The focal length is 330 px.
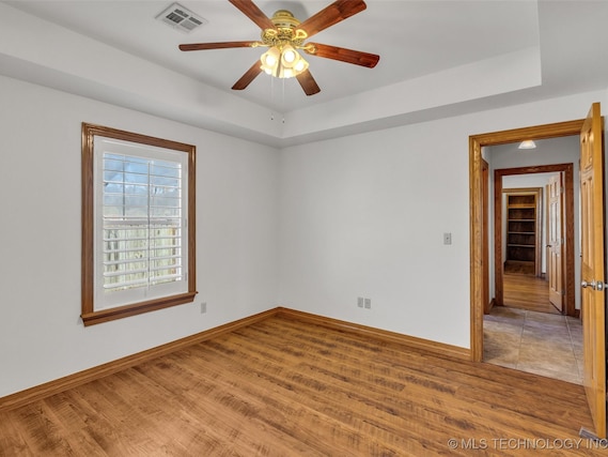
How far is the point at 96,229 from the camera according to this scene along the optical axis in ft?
9.55

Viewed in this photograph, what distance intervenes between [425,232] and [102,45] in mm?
3407

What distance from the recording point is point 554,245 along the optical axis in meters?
5.44

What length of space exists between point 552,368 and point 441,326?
3.24 feet

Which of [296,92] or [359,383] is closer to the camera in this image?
[359,383]

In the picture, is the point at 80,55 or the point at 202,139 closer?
the point at 80,55

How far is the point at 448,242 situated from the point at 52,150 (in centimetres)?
371

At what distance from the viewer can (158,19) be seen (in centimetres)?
226

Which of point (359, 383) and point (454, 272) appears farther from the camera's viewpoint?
point (454, 272)

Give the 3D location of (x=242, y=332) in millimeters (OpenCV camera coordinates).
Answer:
(-775, 1296, 4103)

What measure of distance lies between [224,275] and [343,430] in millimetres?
2419

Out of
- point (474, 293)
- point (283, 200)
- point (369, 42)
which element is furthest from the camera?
point (283, 200)

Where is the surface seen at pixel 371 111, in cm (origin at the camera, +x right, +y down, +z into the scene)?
(71, -124, 350)

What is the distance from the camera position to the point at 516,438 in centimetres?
210

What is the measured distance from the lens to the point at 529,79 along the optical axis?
8.67ft

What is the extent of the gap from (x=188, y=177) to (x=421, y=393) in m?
3.08

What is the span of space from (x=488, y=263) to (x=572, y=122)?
2.66m

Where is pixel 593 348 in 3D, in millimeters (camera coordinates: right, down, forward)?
(1892, 783, 2166)

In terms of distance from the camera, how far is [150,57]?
2.79 meters

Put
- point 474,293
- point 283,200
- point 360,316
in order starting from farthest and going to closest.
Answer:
point 283,200 > point 360,316 > point 474,293

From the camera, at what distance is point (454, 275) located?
11.1 ft

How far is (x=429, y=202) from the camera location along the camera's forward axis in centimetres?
355

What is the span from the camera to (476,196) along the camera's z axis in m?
3.24
